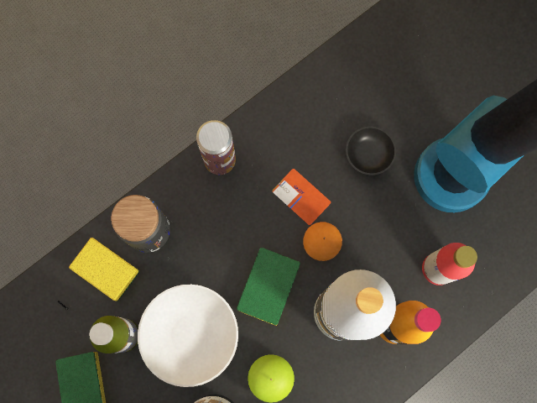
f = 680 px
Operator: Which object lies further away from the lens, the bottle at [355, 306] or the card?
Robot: The card
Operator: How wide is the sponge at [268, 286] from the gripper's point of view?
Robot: Around 6.6 cm
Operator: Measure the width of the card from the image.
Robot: Around 5.4 cm
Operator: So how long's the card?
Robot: Around 8.4 cm
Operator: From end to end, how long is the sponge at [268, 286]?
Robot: Around 10.5 cm
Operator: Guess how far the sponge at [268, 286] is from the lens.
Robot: Around 106.9 cm
